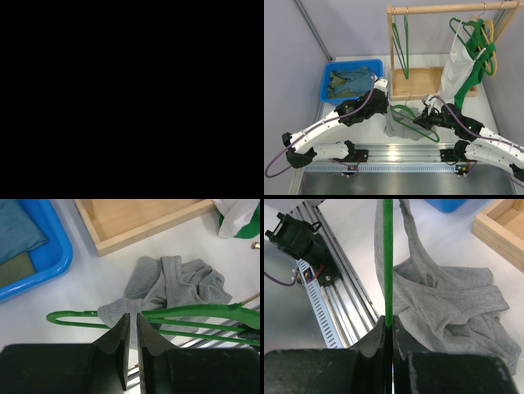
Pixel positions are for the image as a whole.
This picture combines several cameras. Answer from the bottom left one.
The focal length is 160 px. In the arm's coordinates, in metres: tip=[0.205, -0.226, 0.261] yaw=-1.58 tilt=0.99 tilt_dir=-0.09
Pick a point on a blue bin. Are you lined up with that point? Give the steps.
Blue bin: pixel (65, 260)
Where the gripper would land, going straight down: (121, 315)
Error right in the image ~ -0.101 m
Error up in the image ~ 0.093 m
Image right, in the arm's axes = (cos(yaw), sin(yaw)) = (cos(-1.58), sin(-1.58)) = (-0.009, -1.000)
Image up, in the arm's axes = (-sin(yaw), cos(yaw)) = (1.000, -0.009)
Move = error right * image right + error up * image up = -0.101 * (-0.009, -1.000) + 0.093 * (1.000, -0.009) = (0.094, 0.100) m
New position = tip + move = (0.205, -0.226) + (0.094, 0.100) = (0.299, -0.126) m
Length of the move = sqrt(0.094**2 + 0.100**2) = 0.137 m
Lined up (within 0.02 m)? 0.137 >= 0.02, so no
